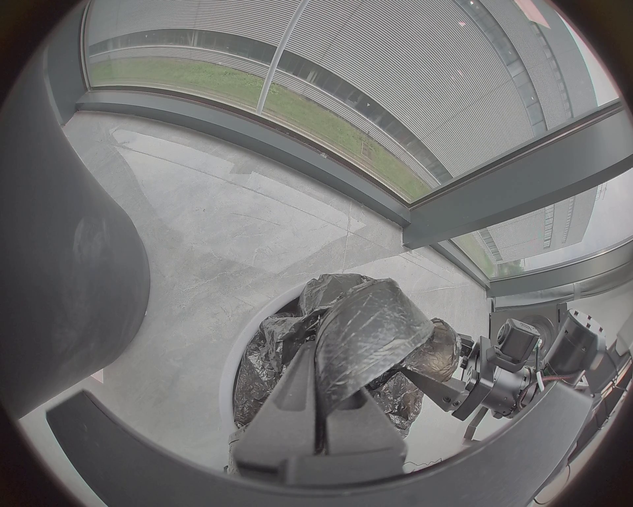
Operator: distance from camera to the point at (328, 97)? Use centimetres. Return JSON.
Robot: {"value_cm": 32.8}
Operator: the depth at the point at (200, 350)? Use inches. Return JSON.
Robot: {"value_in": 10.5}
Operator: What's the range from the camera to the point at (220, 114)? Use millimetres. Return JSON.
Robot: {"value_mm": 339}
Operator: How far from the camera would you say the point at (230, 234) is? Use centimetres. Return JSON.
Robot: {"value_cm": 34.6}
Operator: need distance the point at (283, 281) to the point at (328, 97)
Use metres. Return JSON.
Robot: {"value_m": 0.464}
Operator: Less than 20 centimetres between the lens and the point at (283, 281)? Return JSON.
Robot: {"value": false}
